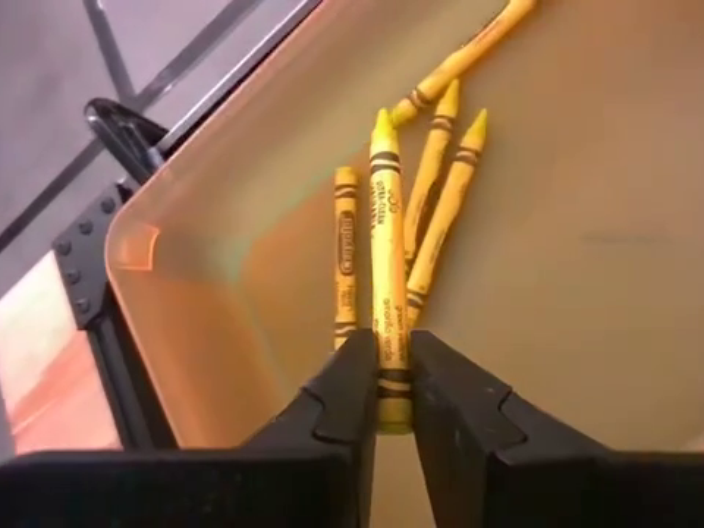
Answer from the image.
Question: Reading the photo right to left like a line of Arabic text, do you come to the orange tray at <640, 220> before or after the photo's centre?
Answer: Before

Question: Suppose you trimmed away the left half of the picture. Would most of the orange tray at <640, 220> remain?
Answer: Yes

